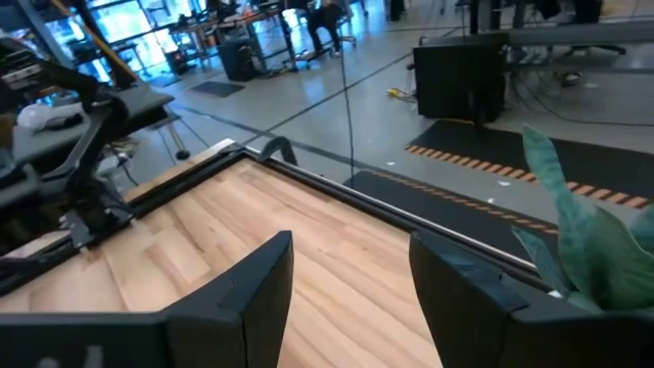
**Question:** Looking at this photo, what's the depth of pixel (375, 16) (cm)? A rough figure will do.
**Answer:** Seen from the camera, pixel (375, 16) lies at a depth of 509 cm.

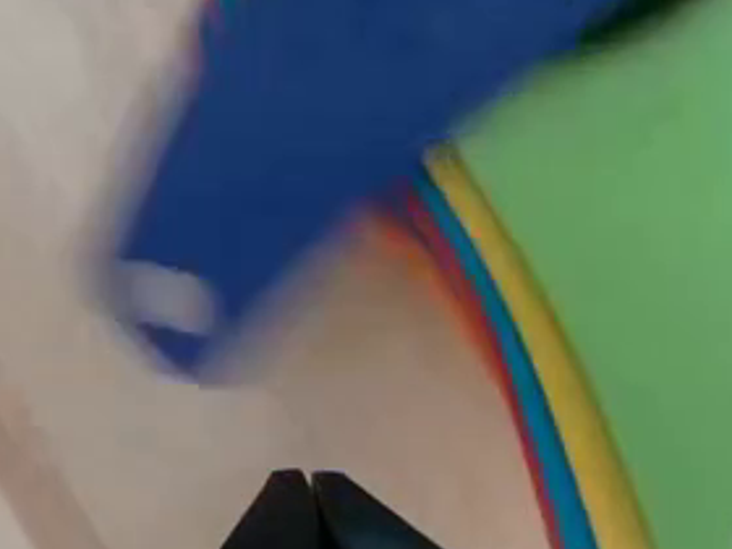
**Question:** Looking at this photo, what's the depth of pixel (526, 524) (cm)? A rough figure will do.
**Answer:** Seen from the camera, pixel (526, 524) lies at a depth of 17 cm.

